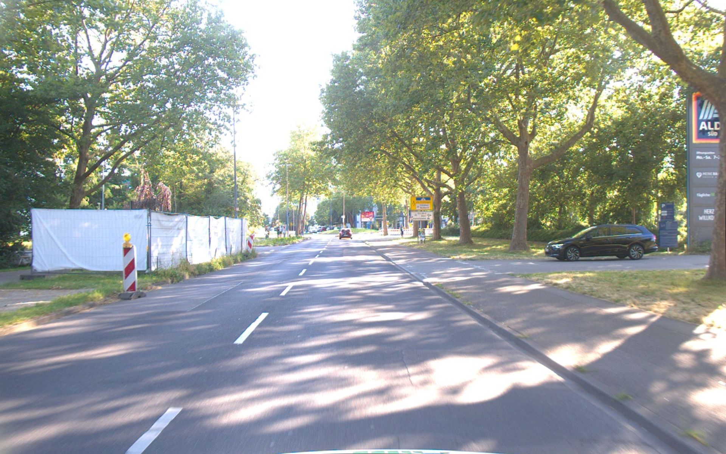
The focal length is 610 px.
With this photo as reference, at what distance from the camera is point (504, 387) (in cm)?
653

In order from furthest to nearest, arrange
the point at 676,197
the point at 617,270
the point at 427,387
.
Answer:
the point at 676,197 → the point at 617,270 → the point at 427,387

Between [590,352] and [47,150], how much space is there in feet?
92.1

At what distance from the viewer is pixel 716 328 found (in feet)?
29.9

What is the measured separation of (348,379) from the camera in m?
6.90

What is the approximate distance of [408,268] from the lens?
2602cm

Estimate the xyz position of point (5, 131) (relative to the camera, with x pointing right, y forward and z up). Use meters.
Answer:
(-16.58, 27.84, 3.97)

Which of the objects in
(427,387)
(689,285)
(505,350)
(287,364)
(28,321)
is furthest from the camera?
(689,285)

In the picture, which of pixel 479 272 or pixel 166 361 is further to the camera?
pixel 479 272

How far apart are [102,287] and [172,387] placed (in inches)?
449

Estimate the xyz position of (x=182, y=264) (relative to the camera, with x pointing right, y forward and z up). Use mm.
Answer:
(-6326, 20714, -1340)

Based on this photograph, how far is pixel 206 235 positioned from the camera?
24711 millimetres

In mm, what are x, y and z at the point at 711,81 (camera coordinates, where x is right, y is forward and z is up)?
(8280, 14783, 3281)

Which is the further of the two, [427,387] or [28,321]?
[28,321]

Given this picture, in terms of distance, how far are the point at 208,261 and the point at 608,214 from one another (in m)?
30.1

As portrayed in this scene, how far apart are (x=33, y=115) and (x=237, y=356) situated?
90.1ft

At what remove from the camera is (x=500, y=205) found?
211ft

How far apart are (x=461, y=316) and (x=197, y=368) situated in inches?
232

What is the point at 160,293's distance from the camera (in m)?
16.7

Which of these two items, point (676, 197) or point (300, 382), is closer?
point (300, 382)

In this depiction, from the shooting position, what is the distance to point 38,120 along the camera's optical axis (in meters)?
30.6

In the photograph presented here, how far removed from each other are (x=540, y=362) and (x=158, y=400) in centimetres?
463

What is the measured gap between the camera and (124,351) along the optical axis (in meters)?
8.56
